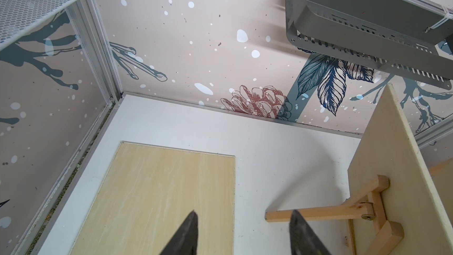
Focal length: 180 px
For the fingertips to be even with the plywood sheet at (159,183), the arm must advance 24.5 centimeters.
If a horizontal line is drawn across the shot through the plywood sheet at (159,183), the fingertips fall below it.
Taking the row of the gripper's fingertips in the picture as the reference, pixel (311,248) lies below it.
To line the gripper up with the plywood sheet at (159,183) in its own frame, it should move 19.7 centimeters to the left and 22.8 centimeters down.
